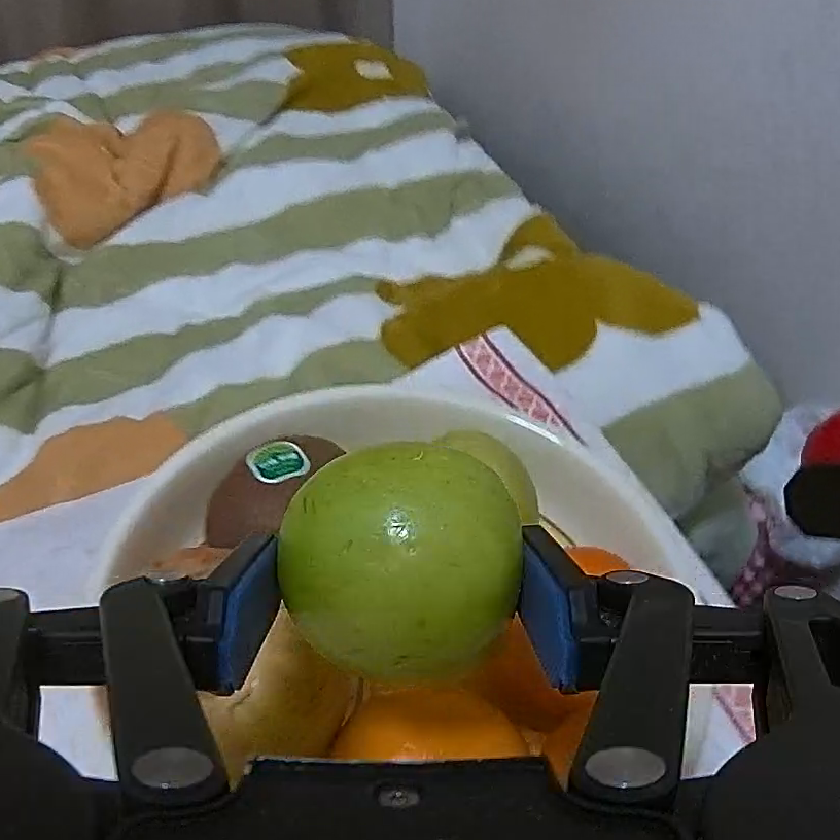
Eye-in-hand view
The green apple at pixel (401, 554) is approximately 4.5 cm in width.
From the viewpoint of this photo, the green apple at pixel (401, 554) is 12.9 cm away.
